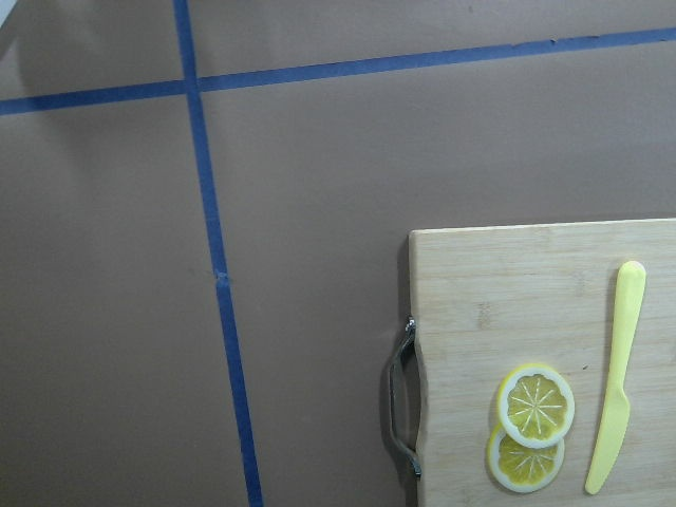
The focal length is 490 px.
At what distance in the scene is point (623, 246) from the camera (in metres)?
0.36

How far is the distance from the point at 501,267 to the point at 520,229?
3.1 centimetres

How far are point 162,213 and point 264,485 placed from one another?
0.21 m

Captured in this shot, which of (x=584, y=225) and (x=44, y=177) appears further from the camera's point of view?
(x=584, y=225)

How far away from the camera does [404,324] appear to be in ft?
1.20

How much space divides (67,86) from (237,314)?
7.75 inches

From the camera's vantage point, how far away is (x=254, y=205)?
35.3cm

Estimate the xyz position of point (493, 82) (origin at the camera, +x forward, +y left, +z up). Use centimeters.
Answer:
(36.7, -11.6, 13.0)

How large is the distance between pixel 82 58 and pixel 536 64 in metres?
0.33

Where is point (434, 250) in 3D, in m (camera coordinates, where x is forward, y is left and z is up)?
(0.352, -0.069, 0.004)

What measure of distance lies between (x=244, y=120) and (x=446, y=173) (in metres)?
0.15

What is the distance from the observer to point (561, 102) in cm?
37.2

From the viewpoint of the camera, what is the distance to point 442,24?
362 millimetres

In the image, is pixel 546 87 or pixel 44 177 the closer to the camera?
pixel 44 177

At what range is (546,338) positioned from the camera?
360mm

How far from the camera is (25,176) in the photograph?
0.34 metres

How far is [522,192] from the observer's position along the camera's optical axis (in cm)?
37.1

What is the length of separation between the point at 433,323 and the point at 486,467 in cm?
11.4

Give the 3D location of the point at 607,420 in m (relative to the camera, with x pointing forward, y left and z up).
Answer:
(0.366, -0.201, -0.123)

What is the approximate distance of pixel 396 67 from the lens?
1.180 feet
